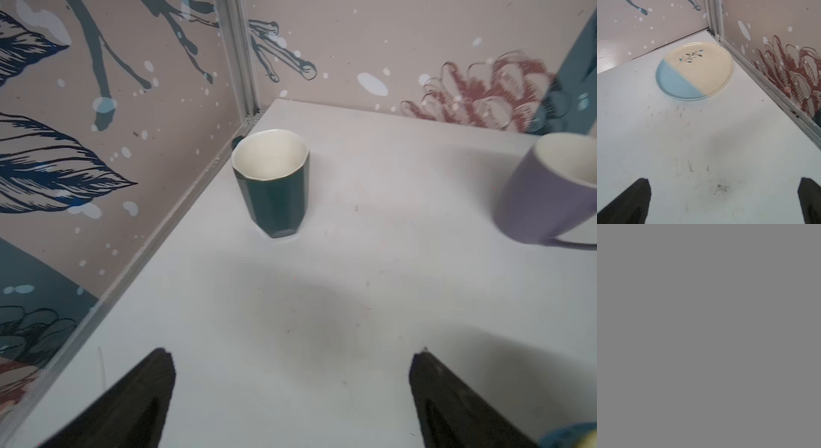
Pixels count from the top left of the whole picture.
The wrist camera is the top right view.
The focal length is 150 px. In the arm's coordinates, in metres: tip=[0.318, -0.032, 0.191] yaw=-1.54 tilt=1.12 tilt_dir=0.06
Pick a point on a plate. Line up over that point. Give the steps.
Plate: at (695, 70)
Spot straight below the gripper: (730, 209)
Offset right in the picture ≈ -0.089 m
Offset up in the picture ≈ 0.285 m
Picture right, in the arm's axes = (cos(yaw), sin(yaw)) = (cos(-1.54), sin(-1.54)) = (0.031, -1.000)
Picture up, in the arm's axes = (-sin(yaw), cos(yaw)) = (1.000, 0.031)
Move = offset right * picture right + offset up * picture up = -0.089 * (0.031, -1.000) + 0.285 * (1.000, 0.031) = (0.282, 0.098) m
Target = tip + move = (0.318, -0.032) + (0.282, 0.098) = (0.600, 0.066) m
Distance to move = sqrt(0.282^2 + 0.098^2) = 0.299 m
Lined up to begin with (within 0.02 m)? 0.299 >= 0.02, so no
